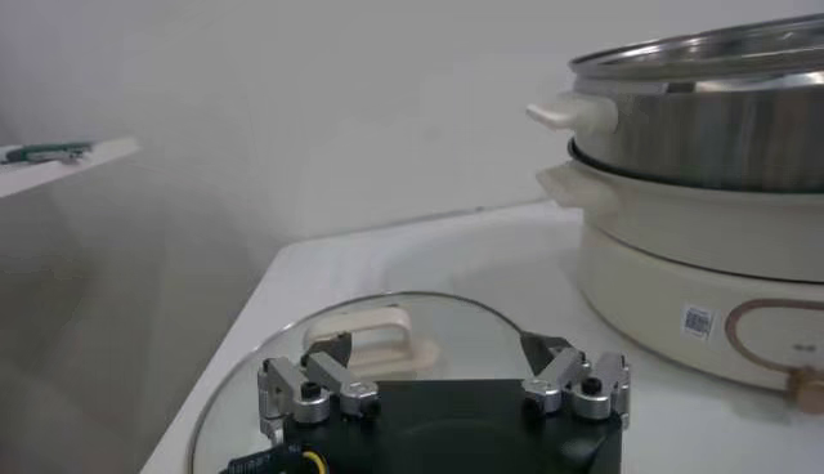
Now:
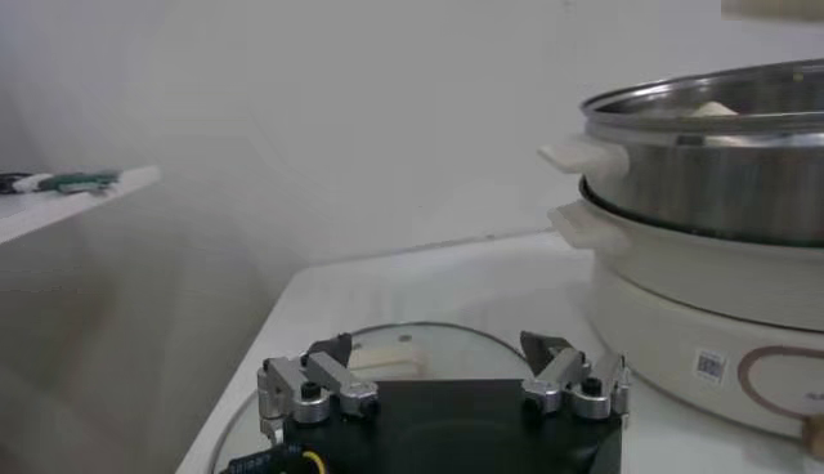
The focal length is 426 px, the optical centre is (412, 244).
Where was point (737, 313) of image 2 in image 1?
[726, 267]
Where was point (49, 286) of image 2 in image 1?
[29, 267]
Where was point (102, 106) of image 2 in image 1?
[74, 76]
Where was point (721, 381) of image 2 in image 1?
[708, 337]
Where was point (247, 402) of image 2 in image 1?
[230, 375]
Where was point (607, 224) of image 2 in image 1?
[595, 182]
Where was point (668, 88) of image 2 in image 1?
[658, 48]
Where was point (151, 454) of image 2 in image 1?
[142, 434]
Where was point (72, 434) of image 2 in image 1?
[61, 417]
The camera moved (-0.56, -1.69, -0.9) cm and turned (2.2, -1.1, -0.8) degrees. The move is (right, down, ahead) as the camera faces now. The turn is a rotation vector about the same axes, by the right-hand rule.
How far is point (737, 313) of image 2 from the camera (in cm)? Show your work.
Match in image 1: (726, 267)
Lens distortion: small
Without the rotation = (726, 267) rotated by (-2.2, 1.1, 0.8) degrees = (739, 288)
Disparity in y = 288 − 313 = -25 px
Pixels from centre = 288 − 244 = 44 px
Depth = (focal length × move down − pixels from centre × move ahead) / disparity = (426 × (-1.69) − 44 × (-0.9)) / (-25) = (-719.94 − (-39.6)) / (-25) = -680.34 / (-25) = 27.2 cm
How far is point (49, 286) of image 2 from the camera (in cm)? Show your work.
Match in image 1: (29, 267)
Lens distortion: small
Without the rotation = (29, 267) rotated by (-2.2, 1.1, 0.8) degrees = (42, 278)
Disparity in y = 278 − 286 = -8 px, too small to triangulate
Depth by eye ≈ 75.5 cm
